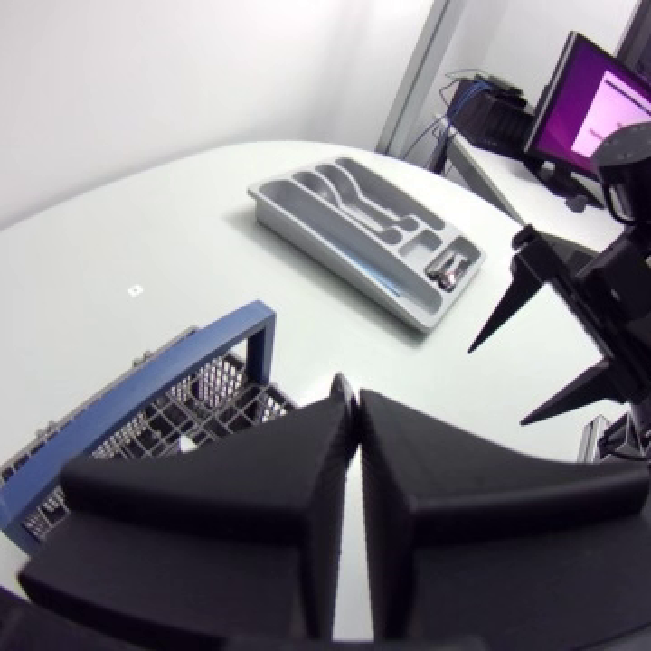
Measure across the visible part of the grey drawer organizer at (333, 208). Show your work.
Real span ≈ 35.4 cm
Opposite edges: (285, 174), (458, 293)
Span in pixels = √((458 − 285)² + (293 − 174)²) = 210 px
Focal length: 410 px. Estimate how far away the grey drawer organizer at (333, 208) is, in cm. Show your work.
Depth = focal length × real span ÷ span in pixels = 410 × 35.4 ÷ 210 = 69.1 cm
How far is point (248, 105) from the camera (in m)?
0.84
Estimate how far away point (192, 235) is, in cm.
59.2
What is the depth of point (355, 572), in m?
0.32
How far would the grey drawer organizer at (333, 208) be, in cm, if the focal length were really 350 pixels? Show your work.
Depth = focal length × real span ÷ span in pixels = 350 × 35.4 ÷ 210 = 59.0 cm
